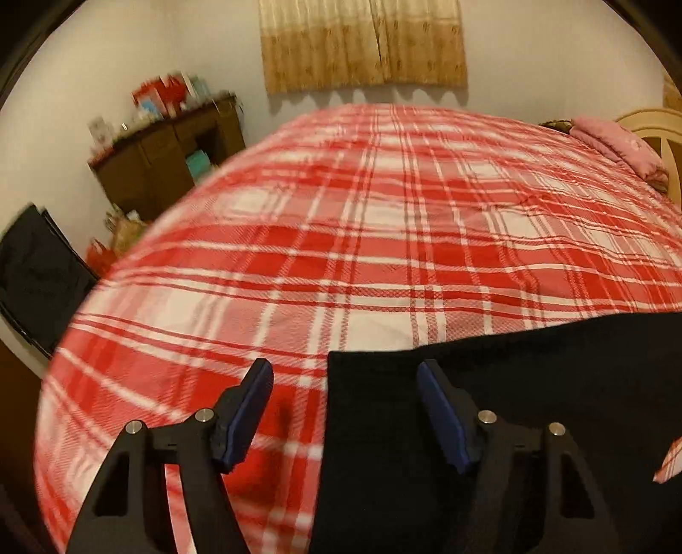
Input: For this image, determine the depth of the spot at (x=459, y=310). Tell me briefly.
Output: From where the picture was taken, the spot at (x=459, y=310) is about 176 mm away.
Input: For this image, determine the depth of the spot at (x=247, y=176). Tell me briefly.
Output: From where the picture was taken, the spot at (x=247, y=176) is about 341 mm away.
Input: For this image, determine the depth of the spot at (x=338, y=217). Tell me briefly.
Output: From where the picture was taken, the spot at (x=338, y=217) is about 264 mm away.
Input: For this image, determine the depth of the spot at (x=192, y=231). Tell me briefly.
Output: From where the picture was taken, the spot at (x=192, y=231) is about 253 mm away.
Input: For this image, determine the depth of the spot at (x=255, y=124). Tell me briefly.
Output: From where the picture was taken, the spot at (x=255, y=124) is about 1792 mm away.
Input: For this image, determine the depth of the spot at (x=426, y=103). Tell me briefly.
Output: From where the picture was taken, the spot at (x=426, y=103) is about 1526 mm away.
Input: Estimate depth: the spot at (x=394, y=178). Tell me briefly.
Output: The spot at (x=394, y=178) sits 333 mm from the camera.
